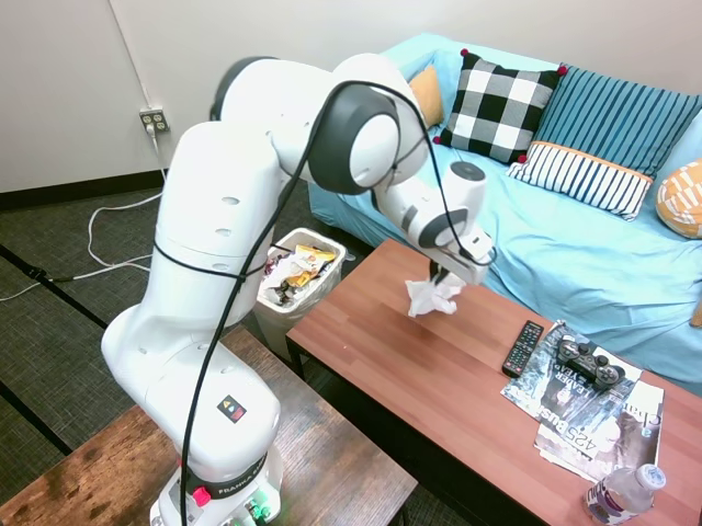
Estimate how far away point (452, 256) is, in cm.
92.0
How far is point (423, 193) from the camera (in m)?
0.779
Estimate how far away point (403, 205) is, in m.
0.782
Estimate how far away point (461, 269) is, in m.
0.916
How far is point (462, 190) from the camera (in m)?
0.762
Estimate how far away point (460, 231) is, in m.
0.793
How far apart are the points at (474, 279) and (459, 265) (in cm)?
4.4
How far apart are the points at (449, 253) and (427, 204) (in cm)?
19.7
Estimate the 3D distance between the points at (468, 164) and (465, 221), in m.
0.106
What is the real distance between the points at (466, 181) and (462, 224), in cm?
7.7
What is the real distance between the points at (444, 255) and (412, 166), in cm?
40.3
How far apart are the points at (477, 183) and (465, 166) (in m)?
0.044
